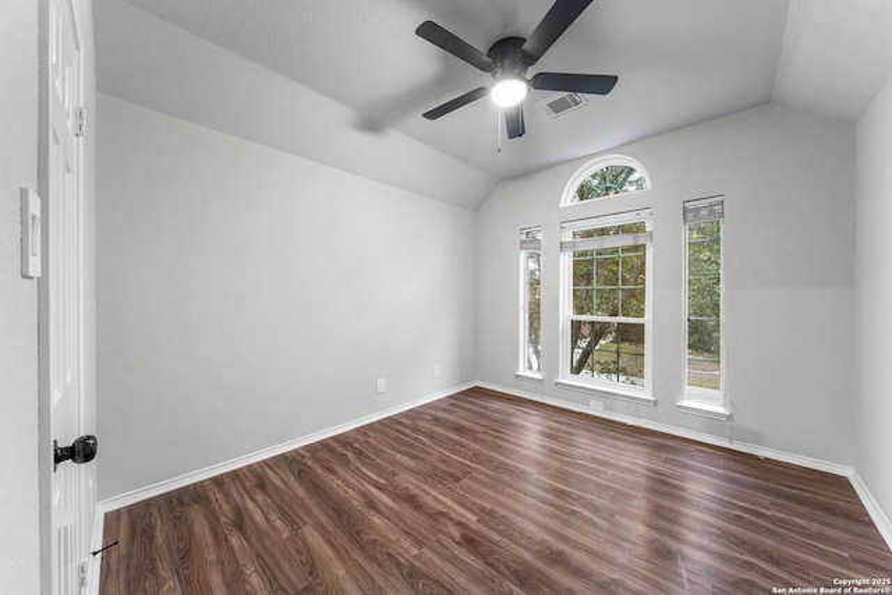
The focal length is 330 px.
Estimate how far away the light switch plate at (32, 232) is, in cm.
53.5
